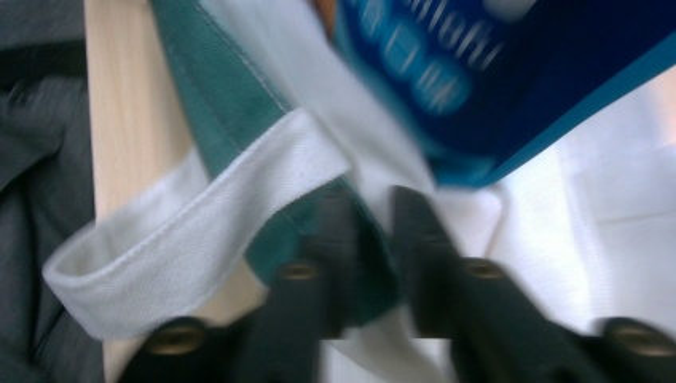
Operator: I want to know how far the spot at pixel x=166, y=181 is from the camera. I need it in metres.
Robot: 0.183
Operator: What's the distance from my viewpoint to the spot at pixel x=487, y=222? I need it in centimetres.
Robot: 18.4
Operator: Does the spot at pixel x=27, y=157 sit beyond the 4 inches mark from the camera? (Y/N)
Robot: Y
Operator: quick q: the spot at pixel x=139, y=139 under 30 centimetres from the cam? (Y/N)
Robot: Y
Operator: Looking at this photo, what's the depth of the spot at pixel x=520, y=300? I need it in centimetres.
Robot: 6.2
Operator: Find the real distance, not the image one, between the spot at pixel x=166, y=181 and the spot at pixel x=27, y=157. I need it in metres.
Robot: 0.130
